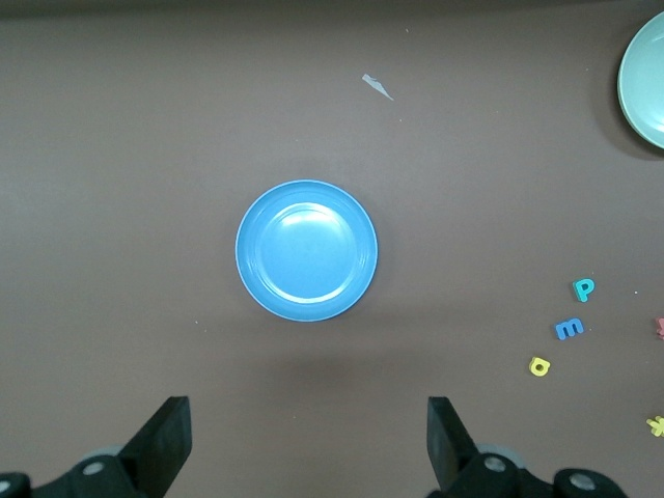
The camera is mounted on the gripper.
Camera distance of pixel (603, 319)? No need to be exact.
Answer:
23 in
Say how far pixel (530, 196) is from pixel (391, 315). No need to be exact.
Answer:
10 in
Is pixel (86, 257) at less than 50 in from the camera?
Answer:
yes
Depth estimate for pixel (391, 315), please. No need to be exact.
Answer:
23 in
